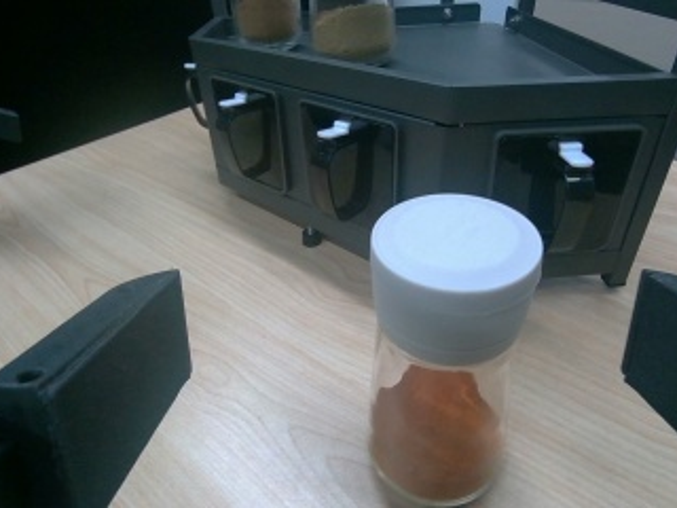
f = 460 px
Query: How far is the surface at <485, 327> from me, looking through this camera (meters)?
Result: about 0.141 meters
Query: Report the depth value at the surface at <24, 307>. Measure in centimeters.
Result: about 36.0 centimeters
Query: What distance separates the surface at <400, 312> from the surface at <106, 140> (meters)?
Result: about 0.620 meters
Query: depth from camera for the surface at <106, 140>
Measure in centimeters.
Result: about 64.1 centimeters
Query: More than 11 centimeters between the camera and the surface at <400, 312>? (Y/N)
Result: Y
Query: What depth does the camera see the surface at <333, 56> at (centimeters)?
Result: about 34.1 centimeters
